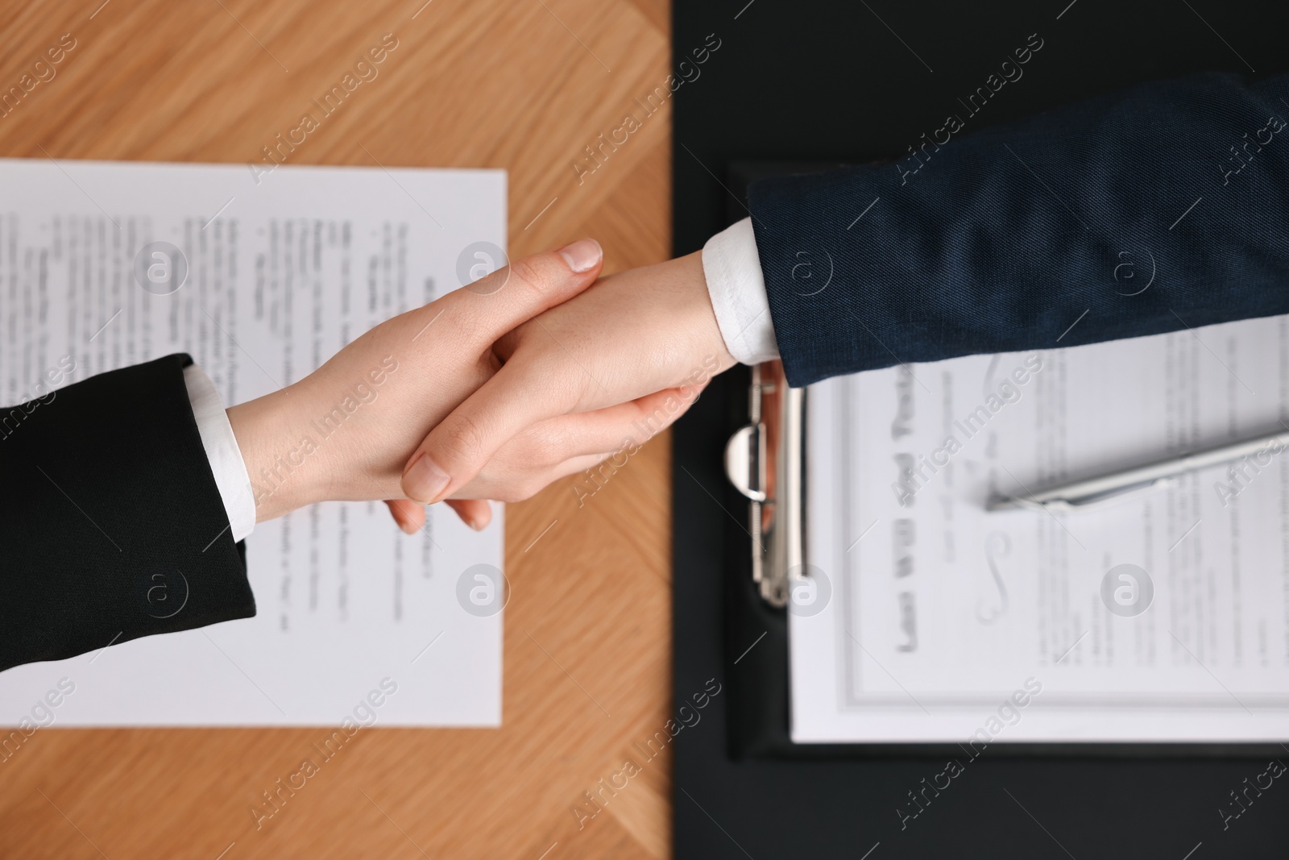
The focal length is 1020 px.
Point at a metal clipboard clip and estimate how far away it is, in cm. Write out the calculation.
Position in the image: (771, 477)
Opposite edges: (768, 361), (777, 606)
Size in the image = √((777 − 768)² + (606 − 361)²) = 245 px
Physical size ≈ 9.5 cm
Depth = focal length × physical size ÷ size in the image = 1020 × 9.5 ÷ 245 = 39.6 cm
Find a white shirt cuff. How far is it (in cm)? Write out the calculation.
Position in the image: (222, 451)
Opposite edges: (193, 363), (248, 534)
Size in the image = √((248 − 193)² + (534 − 363)²) = 180 px
Physical size ≈ 5.6 cm
Depth = focal length × physical size ÷ size in the image = 1020 × 5.6 ÷ 180 = 31.7 cm
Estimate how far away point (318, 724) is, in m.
0.400
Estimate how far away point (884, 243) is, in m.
0.300
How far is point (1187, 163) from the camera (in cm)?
28.6
